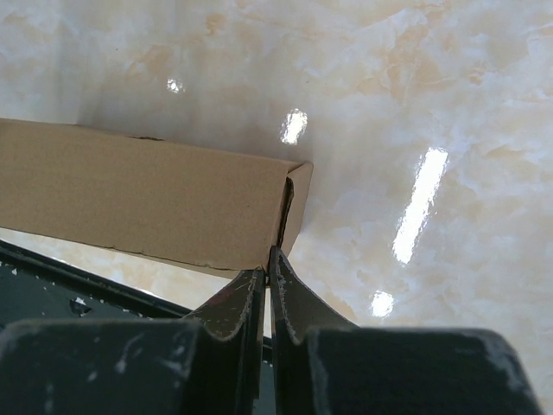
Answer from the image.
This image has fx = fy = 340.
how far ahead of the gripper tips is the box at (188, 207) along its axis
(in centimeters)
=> 0.8
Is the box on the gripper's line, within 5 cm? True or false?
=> true
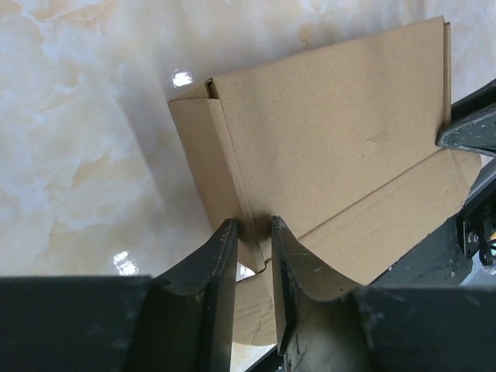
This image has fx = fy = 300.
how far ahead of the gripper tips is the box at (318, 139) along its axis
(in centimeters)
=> 3.4
